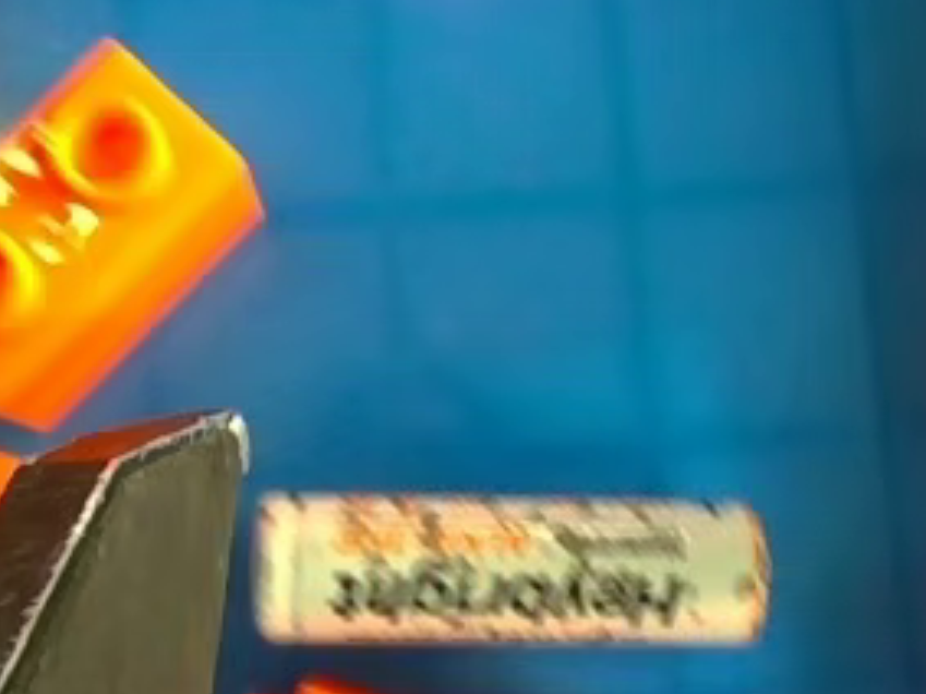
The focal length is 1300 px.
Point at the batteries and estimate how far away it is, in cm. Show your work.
Location: (512, 571)
Endpoints: (256, 568), (770, 572)
Apparent size = sqrt((770 - 256)^2 + (572 - 568)^2) = 514 px
True size ≈ 4.8 cm
Depth = focal length * true size / apparent size = 1300 * 4.8 / 514 = 12.1 cm
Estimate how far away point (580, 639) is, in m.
0.130
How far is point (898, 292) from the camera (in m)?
0.139
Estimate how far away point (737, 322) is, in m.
0.137
